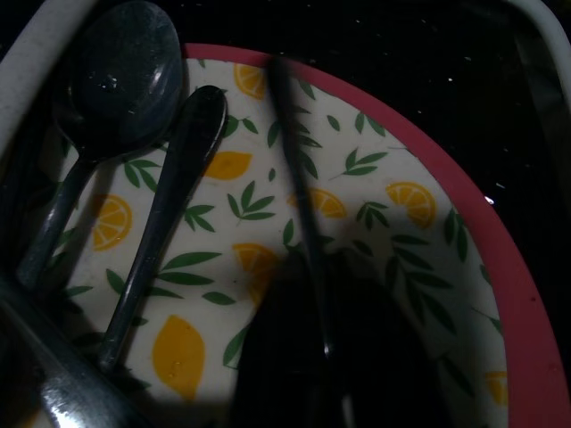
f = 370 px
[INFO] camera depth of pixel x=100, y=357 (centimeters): 8.7
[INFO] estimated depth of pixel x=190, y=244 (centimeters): 11.0
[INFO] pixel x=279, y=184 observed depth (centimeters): 12.8
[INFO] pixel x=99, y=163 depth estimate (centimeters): 11.5
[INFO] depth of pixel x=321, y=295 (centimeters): 8.5
